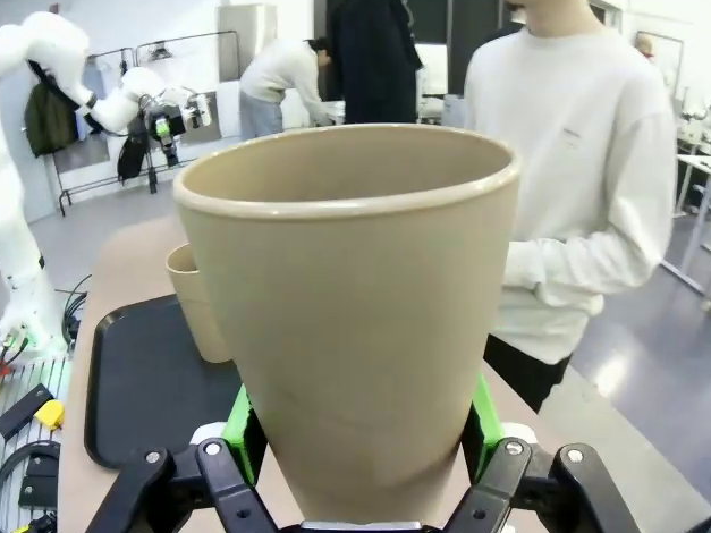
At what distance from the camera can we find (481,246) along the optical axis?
7.1cm

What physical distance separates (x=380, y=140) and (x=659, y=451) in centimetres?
187.1

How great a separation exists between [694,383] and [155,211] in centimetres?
402.4

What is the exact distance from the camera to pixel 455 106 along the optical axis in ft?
9.675

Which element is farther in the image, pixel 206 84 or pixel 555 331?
pixel 206 84

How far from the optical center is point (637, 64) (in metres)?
0.439

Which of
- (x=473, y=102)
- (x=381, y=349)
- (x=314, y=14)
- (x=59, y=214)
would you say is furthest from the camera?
(x=314, y=14)

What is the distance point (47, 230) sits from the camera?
307.2cm

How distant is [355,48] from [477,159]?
7.712ft

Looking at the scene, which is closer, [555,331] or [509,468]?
[509,468]

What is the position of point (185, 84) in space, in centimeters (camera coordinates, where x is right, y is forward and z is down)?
(-166.7, 353.4, -179.6)

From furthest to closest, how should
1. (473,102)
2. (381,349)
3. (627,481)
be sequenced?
(627,481)
(473,102)
(381,349)

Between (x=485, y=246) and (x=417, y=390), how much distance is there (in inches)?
1.34

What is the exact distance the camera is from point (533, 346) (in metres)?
0.672

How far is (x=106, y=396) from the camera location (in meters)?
0.482

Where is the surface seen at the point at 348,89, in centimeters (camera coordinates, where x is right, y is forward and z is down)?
(-4.0, 228.5, -105.2)

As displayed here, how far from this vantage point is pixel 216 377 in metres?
0.525

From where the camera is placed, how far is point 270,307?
7.2 centimetres

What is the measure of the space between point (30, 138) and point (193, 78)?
1697 millimetres

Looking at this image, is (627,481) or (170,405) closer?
(170,405)

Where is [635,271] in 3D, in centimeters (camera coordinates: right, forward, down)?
(41.8, 51.4, 0.5)

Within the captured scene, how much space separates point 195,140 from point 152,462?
14.076 ft

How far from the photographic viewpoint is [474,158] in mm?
105
